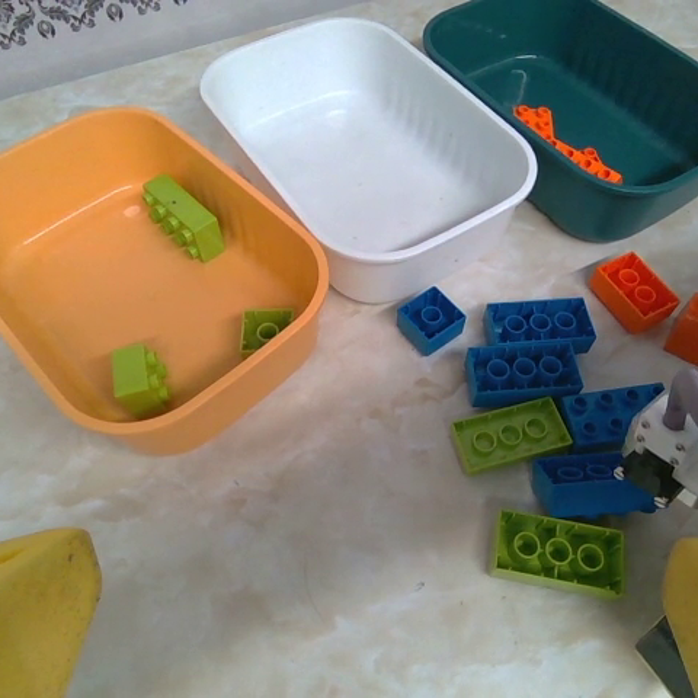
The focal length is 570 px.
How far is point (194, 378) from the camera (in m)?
0.357
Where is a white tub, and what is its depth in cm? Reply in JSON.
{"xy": [358, 146], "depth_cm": 47.1}
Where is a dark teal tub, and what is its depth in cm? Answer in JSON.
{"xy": [649, 87], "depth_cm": 46.4}
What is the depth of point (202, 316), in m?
0.380
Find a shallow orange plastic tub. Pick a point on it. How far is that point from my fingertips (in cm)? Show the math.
Where the fingertips would meet: at (381, 562), depth ≈ 9.4 cm
Shallow orange plastic tub: at (67, 290), depth ≈ 39.0 cm
Ahead = object depth − fingertip depth = 39.0 − 9.4 = 29.6 cm
Right of the fingertips ≈ -21.3 cm
Down from the fingertips ≈ -7.8 cm
Total distance = √(ahead² + right² + down²) = √(29.6² + (-21.3)² + (-7.8)²) = 37.3 cm
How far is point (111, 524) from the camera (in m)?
0.312
